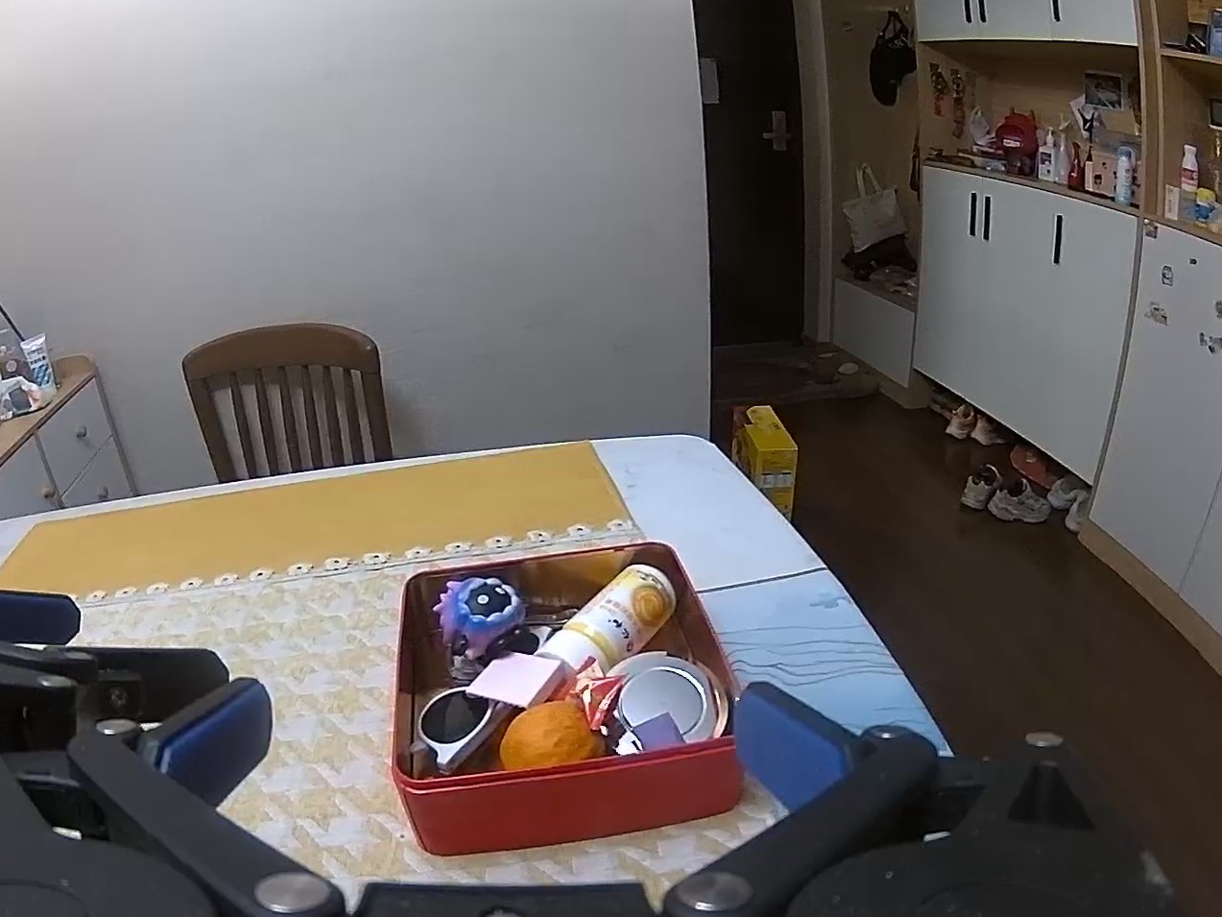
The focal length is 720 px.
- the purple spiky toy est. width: 5 cm.
